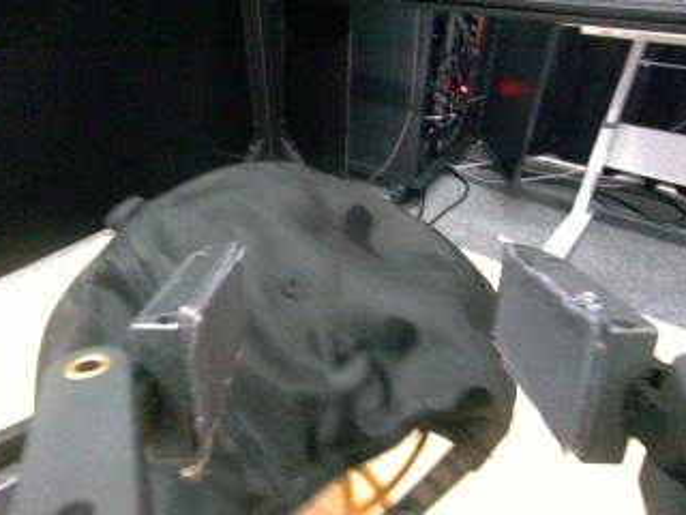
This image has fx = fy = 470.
How much further from the camera does the spot at column 663, row 172 appear to be than the spot at column 644, row 410 (feet)? Reply in plain English.
=> The gap is 4.7 feet.
What distance is the spot at column 391, row 174 from the camera at (feet)? Reply in plain English.
=> Approximately 5.7 feet.
In this photo, does the spot at column 442, row 198 lie less than 5 feet from the point the shot was taken from? (Y/N)
=> N.
How far off is the spot at column 114, row 91 from whoever took this picture (feet)? Reply in plain English.
=> It's 4.1 feet away.
Is it more than 2.8 feet from the camera to the spot at column 361, row 142? (Y/N)
=> Y.
how far between the spot at column 114, row 91 and the spot at column 442, row 198
Report lengths in feet. Reply in plain English.
=> Approximately 4.1 feet.
What is the depth value of the spot at column 247, row 114 (feet)? Reply in plain English.
=> The spot at column 247, row 114 sits about 5.4 feet away.
